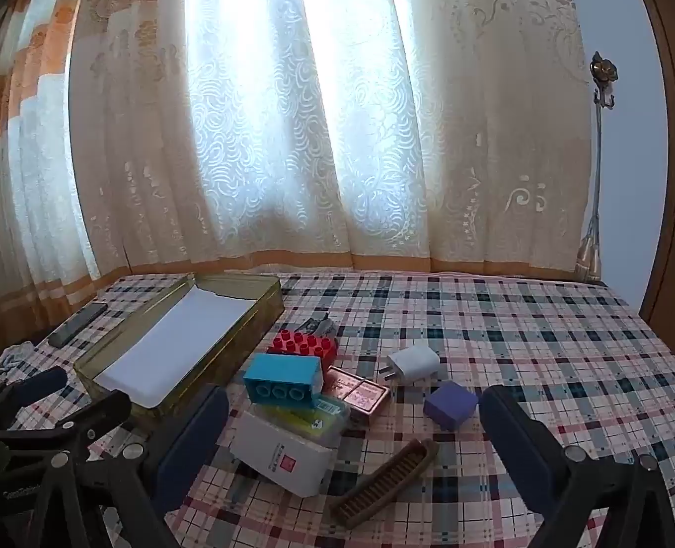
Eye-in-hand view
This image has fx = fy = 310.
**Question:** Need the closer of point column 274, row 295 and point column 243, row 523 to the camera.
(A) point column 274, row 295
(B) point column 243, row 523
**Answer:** B

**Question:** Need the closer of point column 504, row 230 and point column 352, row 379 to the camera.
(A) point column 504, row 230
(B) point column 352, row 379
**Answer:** B

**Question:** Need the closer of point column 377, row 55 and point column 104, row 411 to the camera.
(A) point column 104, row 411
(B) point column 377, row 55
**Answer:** A

